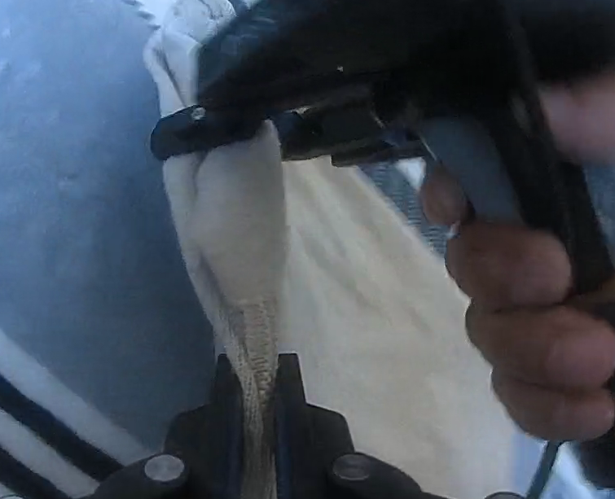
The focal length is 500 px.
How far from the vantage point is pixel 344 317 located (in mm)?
319

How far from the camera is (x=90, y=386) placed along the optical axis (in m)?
0.183

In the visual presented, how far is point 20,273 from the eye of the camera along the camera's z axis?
0.588 ft

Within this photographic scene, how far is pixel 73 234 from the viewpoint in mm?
206

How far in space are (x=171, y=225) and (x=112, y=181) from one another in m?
0.040

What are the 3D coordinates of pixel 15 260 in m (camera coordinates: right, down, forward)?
(-0.118, 0.005, 0.179)

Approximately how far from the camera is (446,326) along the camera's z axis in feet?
1.345

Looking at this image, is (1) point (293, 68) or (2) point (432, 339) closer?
(1) point (293, 68)

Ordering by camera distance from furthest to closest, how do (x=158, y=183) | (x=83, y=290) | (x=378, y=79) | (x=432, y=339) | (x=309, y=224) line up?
1. (x=432, y=339)
2. (x=309, y=224)
3. (x=158, y=183)
4. (x=83, y=290)
5. (x=378, y=79)

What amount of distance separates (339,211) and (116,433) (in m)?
0.228

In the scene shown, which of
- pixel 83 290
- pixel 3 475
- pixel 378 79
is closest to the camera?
pixel 378 79

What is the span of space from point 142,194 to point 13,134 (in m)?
0.075

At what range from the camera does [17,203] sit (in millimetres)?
189

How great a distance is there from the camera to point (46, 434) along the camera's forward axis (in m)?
0.160

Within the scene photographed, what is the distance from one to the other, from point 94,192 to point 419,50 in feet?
0.586

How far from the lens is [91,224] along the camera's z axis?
216mm

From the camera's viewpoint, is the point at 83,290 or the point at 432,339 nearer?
the point at 83,290

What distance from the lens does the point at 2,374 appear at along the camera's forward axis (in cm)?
15.7

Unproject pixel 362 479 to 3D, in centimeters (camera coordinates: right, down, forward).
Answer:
(1.0, 3.8, 7.7)

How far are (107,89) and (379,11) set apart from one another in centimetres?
21.7

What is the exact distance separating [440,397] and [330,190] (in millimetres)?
179

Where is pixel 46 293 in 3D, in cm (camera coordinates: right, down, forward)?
(-10.6, 1.9, 18.5)

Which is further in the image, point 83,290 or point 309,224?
point 309,224
